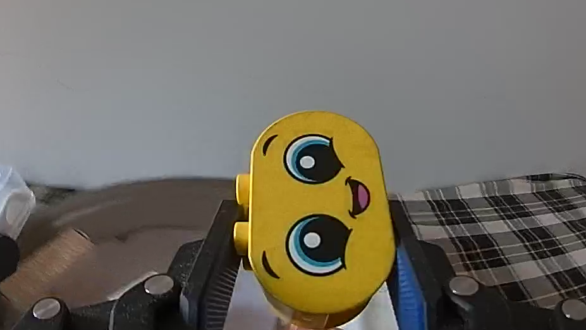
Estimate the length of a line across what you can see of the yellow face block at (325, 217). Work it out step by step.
True size: about 4.2 cm
Endpoints: (235, 233), (388, 207)
Size in pixels = sqrt((388 - 235)^2 + (233 - 207)^2) = 155 px
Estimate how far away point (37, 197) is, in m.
0.346
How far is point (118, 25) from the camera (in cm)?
33.9
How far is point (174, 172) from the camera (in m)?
0.384
